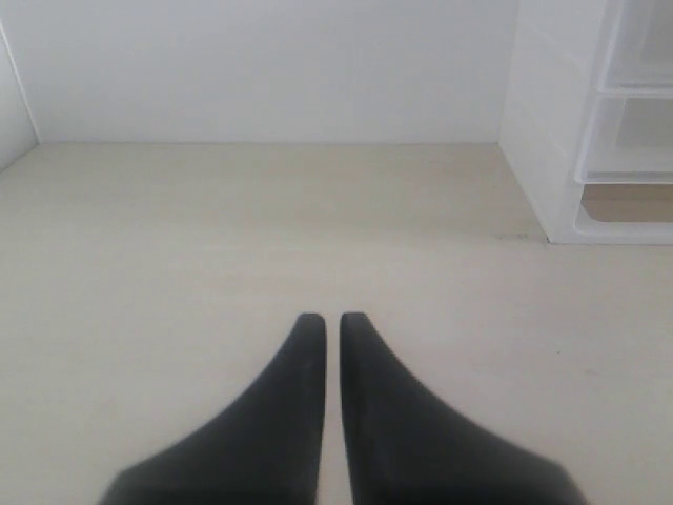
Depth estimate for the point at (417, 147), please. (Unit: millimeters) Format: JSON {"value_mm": 652}
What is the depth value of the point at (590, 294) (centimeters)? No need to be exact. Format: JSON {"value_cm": 41}
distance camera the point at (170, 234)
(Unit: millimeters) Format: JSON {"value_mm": 492}
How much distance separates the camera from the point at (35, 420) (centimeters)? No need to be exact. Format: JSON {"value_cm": 32}
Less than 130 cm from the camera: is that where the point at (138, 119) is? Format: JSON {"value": true}
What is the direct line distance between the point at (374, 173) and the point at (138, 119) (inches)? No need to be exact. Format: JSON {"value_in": 12}
